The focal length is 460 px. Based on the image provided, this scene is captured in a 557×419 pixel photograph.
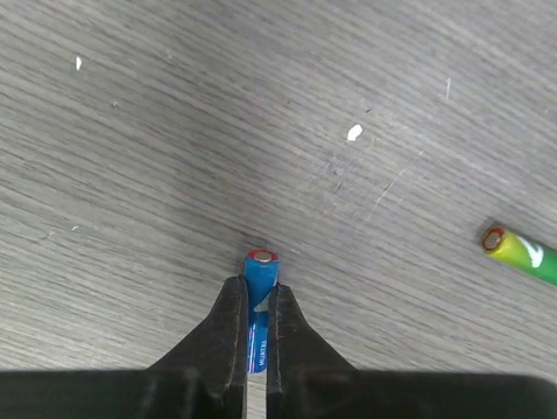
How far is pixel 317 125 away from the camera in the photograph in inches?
5.38

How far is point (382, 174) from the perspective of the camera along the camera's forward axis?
0.144 m

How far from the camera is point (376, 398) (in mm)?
32

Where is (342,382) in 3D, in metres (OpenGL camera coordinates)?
(0.005, -0.013, -0.033)

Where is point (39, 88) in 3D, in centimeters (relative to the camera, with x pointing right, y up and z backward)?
(-6.6, 3.4, -12.6)

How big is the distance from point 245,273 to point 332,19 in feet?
0.253

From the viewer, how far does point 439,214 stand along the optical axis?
151 millimetres

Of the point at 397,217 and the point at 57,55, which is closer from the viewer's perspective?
the point at 57,55

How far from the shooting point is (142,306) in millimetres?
155

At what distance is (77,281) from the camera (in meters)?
0.149

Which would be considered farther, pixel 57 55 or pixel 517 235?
pixel 517 235

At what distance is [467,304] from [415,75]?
0.278 ft

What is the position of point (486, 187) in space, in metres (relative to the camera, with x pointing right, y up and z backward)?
(0.067, 0.007, -0.149)

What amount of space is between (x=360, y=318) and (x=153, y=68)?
0.108m

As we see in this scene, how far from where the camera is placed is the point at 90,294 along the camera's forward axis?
152mm

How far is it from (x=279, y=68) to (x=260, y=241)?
0.054 metres

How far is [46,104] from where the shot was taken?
0.420ft

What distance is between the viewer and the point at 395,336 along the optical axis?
16.9 centimetres

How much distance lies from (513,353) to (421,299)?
4.9cm

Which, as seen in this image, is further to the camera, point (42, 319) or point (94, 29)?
point (42, 319)

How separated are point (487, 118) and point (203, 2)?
0.292 feet
